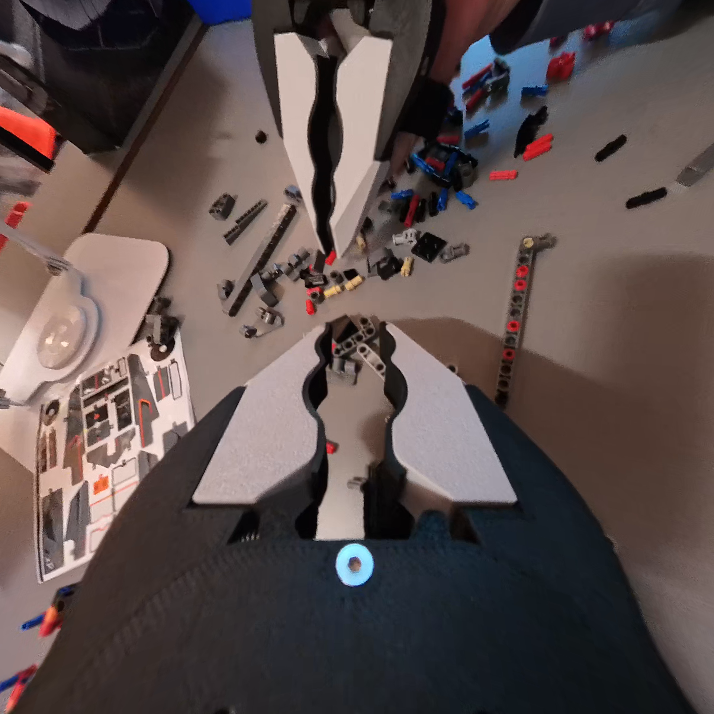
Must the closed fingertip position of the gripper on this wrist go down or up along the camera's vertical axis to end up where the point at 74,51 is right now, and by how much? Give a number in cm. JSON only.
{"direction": "up", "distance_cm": 30.6}

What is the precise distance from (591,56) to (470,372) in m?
0.227

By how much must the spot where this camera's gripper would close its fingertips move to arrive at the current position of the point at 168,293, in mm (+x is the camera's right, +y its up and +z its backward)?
(-168, 41, -116)

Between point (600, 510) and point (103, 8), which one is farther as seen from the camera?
point (103, 8)

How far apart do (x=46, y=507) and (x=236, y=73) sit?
0.457 metres

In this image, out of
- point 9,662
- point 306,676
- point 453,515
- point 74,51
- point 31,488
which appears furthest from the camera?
point 74,51

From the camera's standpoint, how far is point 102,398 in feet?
0.828

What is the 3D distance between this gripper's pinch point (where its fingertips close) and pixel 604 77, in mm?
229

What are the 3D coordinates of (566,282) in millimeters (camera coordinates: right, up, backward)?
(115, 41, -164)

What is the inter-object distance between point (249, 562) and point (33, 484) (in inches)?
13.01

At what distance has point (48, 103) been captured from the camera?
0.323 m

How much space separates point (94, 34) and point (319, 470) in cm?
53.2

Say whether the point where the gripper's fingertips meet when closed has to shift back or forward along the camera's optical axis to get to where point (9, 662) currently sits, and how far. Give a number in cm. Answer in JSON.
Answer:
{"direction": "forward", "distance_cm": 6.1}

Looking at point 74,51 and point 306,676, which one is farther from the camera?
point 74,51

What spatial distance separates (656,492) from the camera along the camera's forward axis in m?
0.129

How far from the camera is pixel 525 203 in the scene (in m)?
0.184

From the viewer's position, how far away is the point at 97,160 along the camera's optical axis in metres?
0.380

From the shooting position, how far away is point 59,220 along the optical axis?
14.53 inches

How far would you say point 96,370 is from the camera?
0.863 feet

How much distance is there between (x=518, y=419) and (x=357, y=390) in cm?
9.0

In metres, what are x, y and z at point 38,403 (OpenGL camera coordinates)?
(-0.295, -0.043, -0.278)

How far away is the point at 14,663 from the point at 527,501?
366 mm

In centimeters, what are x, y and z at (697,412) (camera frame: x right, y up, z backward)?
(15.0, -2.5, -13.2)

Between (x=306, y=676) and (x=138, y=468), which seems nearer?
(x=306, y=676)

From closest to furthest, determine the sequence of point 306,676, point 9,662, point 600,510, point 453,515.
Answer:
point 306,676, point 453,515, point 600,510, point 9,662

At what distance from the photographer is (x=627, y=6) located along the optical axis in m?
0.159

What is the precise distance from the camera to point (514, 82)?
0.211 metres
